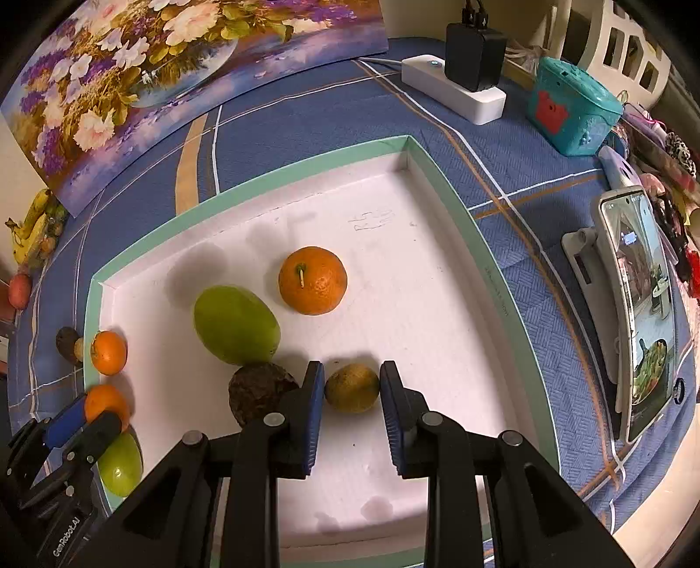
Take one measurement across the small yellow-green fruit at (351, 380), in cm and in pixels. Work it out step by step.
Physical size ~ 2.4 cm
Endpoints: (351, 362), (351, 413)
Size in pixels = 413 - 362 = 51 px
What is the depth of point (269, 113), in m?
0.223
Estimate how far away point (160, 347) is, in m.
0.156
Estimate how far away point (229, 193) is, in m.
0.155
